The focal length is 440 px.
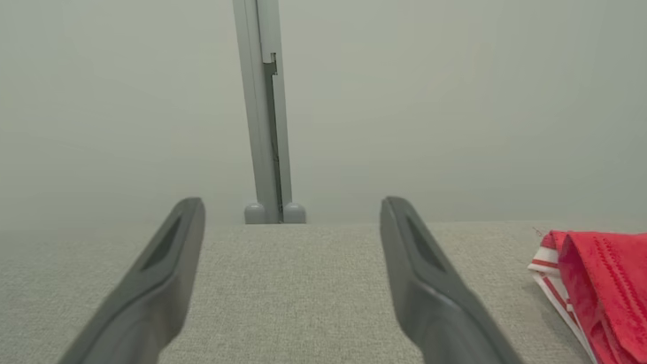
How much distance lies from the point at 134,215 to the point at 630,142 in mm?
818

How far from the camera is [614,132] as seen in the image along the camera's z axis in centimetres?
68.4

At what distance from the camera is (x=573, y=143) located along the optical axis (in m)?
0.69

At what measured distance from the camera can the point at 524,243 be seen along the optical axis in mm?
399

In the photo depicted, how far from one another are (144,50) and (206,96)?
0.12 m

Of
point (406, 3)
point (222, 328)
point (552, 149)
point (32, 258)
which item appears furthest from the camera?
point (552, 149)

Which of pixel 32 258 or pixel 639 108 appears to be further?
pixel 639 108

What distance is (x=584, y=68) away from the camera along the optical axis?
653 millimetres

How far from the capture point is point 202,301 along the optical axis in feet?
1.04

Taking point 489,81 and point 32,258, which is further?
point 489,81

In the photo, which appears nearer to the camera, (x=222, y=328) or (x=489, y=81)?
(x=222, y=328)

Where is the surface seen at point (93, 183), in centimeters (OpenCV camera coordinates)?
(-41.8, 0.4, 75.6)

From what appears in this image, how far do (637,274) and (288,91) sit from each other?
20.65 inches

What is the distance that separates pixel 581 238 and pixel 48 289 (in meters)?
0.38

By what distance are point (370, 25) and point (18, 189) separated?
69.6cm

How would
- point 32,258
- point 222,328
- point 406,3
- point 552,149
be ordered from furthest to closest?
point 552,149, point 406,3, point 32,258, point 222,328

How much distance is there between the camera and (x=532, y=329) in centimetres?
29.2

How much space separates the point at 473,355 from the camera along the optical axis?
71 mm

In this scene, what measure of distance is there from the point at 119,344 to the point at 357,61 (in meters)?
0.64

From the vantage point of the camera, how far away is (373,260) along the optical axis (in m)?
0.37

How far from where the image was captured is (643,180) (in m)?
0.71

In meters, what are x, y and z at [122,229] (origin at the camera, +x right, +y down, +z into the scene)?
(-0.219, 0.052, 0.457)

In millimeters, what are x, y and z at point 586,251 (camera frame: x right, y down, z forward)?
(150, 40, 265)
